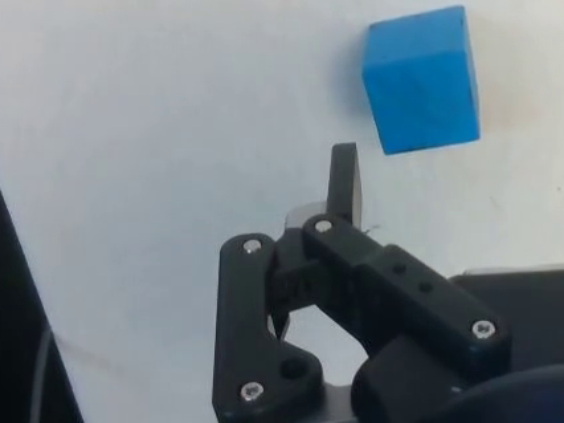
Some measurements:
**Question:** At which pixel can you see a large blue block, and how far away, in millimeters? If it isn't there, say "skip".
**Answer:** (x=417, y=78), 374 millimeters

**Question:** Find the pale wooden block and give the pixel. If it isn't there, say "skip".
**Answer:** skip

